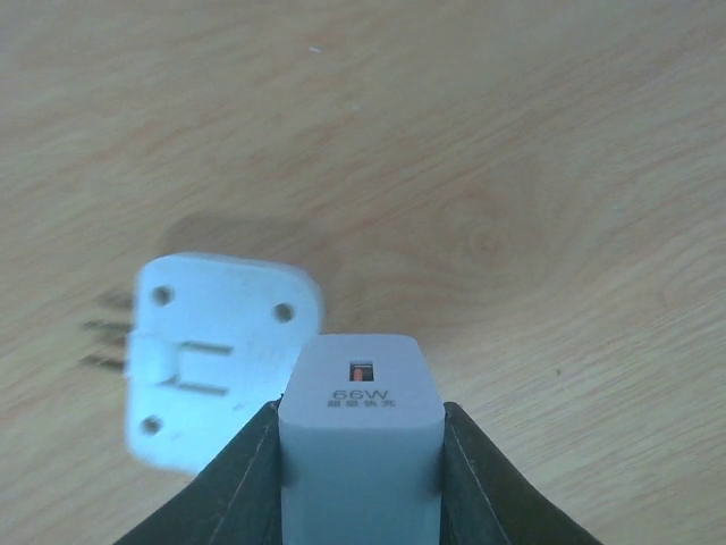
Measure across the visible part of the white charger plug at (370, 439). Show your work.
Actual size ≈ 2.7 cm
Opposite edges: (280, 439), (442, 439)
Size in the image = 442 − 280 = 162 px
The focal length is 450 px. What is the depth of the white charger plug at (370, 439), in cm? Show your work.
Distance from the camera = focal length × actual size / size in the image = 450 × 2.7 / 162 = 7.5 cm
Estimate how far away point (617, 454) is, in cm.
14.6
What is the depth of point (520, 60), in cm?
13.5
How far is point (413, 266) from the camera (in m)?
0.142
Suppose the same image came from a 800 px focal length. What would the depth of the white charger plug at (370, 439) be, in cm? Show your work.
Distance from the camera = focal length × actual size / size in the image = 800 × 2.7 / 162 = 13.3 cm
